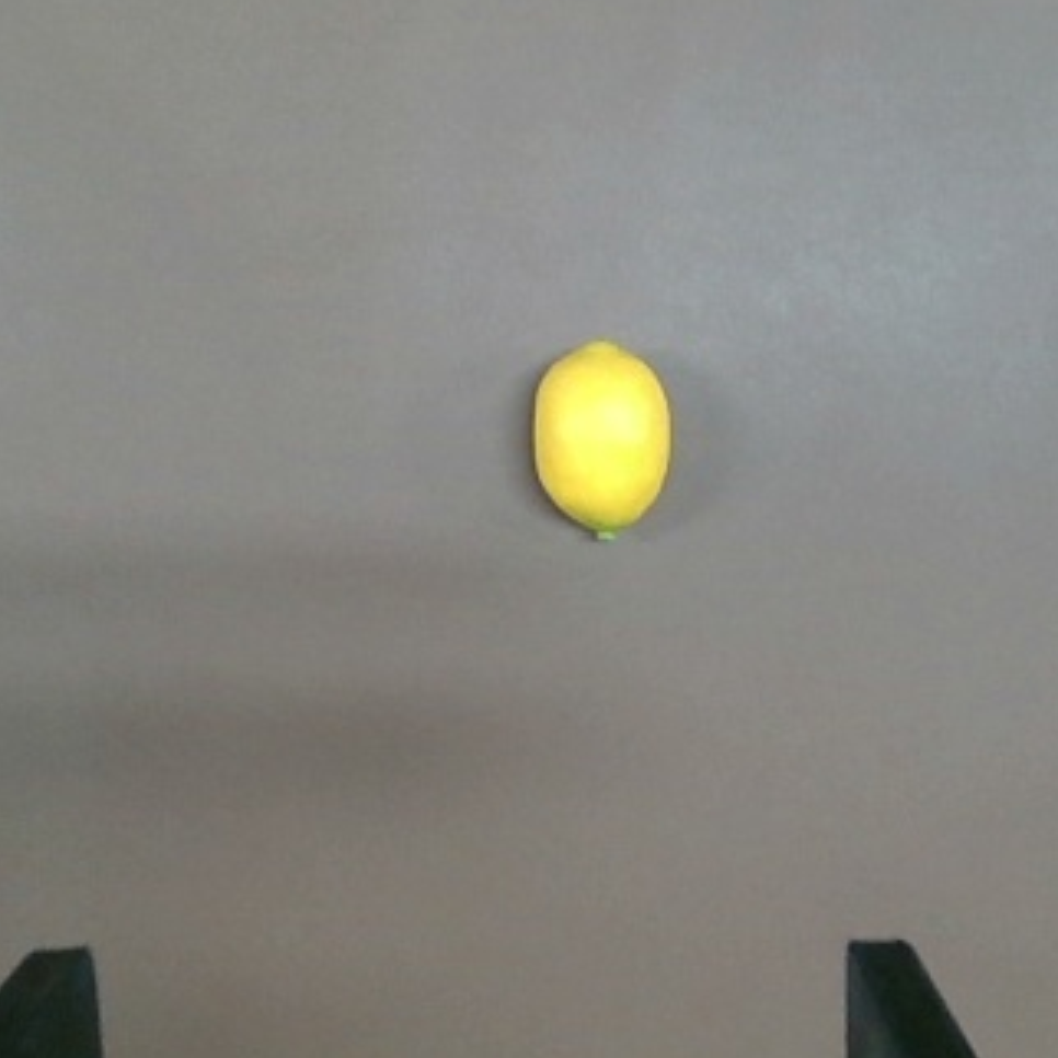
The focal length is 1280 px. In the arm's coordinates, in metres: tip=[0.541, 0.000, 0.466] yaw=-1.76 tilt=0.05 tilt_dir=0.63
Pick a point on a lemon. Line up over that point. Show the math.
Lemon: at (599, 395)
Spot straight below the gripper: (566, 544)
Error right in the picture ≈ 0.016 m
Error up in the picture ≈ 0.073 m
Picture right, in the arm's axes = (cos(yaw), sin(yaw)) = (cos(-1.76), sin(-1.76)) = (-0.188, -0.982)
Picture up, in the arm's axes = (-sin(yaw), cos(yaw)) = (0.982, -0.188)
Move = error right * picture right + error up * picture up = 0.016 * (-0.188, -0.982) + 0.073 * (0.982, -0.188) = (0.069, -0.029) m
Target = tip + move = (0.541, 0.000) + (0.069, -0.029) = (0.610, -0.029) m
Distance to move = sqrt(0.069^2 + (-0.029)^2) = 0.075 m
Already lined up (within 0.02 m)? 0.075 >= 0.02, so no
